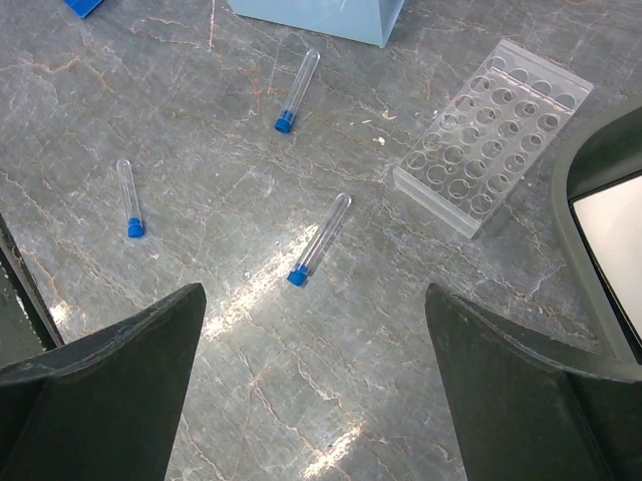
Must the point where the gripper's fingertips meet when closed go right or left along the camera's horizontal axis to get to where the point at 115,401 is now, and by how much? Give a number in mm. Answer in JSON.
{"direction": "left", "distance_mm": 42}

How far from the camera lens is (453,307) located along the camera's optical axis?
0.395 feet

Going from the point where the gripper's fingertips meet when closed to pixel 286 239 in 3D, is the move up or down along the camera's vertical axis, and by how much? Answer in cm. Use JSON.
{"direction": "up", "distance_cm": 2.2}

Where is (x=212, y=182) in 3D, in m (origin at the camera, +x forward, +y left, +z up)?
(0.371, 0.101, 0.055)

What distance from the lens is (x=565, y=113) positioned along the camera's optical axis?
0.28m

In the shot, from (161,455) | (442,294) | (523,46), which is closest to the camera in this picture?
(161,455)

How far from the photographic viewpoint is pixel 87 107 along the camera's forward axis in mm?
429

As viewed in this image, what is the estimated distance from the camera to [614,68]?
30.6 centimetres

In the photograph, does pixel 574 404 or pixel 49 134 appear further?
pixel 49 134

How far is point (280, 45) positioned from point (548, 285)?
32.1cm

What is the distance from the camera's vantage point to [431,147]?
29.5cm

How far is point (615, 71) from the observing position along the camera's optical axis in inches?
12.02

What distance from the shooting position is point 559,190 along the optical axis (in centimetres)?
23.9

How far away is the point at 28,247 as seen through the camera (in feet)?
1.34

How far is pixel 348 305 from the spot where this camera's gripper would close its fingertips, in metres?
0.17

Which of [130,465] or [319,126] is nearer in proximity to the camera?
[130,465]

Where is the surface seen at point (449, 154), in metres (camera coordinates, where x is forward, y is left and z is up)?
(0.291, -0.097, 0.064)

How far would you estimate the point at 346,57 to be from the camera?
364 millimetres

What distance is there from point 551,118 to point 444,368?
0.772ft

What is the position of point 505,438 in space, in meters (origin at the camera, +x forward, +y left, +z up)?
(0.088, -0.042, -0.045)

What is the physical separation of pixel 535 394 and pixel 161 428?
95mm

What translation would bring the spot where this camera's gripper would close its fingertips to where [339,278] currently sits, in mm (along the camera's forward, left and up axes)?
(175, -19, -9)

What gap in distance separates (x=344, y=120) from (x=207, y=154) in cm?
13.6

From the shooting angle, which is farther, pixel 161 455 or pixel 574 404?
pixel 161 455

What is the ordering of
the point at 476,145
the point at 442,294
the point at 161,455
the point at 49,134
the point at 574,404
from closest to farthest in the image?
the point at 574,404
the point at 161,455
the point at 442,294
the point at 476,145
the point at 49,134

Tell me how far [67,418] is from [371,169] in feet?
0.97
